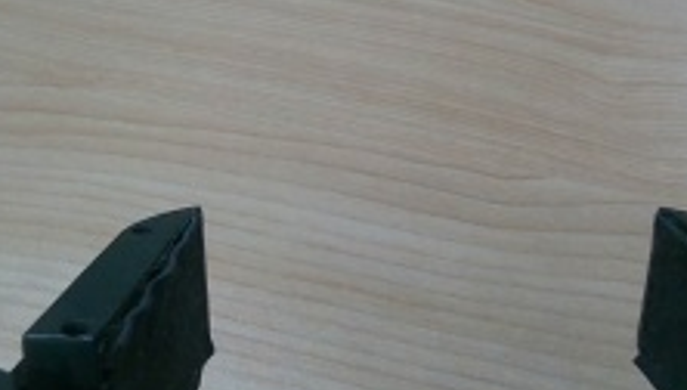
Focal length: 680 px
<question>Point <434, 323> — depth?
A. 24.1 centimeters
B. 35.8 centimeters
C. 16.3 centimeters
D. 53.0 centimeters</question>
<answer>C</answer>
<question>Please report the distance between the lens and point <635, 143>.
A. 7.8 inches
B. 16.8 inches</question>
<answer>A</answer>
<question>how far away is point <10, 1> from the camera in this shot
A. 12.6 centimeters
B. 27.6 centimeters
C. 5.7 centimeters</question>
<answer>B</answer>
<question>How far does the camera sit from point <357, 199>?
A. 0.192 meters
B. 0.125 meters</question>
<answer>A</answer>
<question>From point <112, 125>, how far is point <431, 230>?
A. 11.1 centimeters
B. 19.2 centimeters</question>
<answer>A</answer>
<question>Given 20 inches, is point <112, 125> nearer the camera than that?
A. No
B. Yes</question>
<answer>B</answer>
